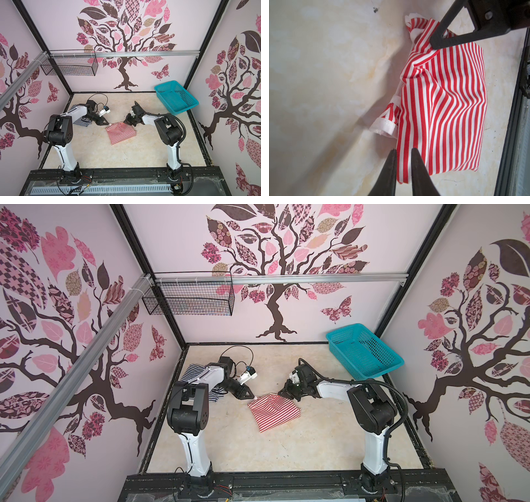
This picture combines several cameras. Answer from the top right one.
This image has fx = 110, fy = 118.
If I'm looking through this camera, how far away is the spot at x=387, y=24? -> 16.0 centimeters
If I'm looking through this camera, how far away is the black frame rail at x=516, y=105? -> 33.6 centimeters
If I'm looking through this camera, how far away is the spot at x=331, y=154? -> 12.2 centimeters
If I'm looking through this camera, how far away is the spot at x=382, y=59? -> 15.4 centimeters
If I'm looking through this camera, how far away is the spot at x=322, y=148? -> 11.9 centimeters
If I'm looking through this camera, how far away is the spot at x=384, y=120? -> 13.0 centimeters
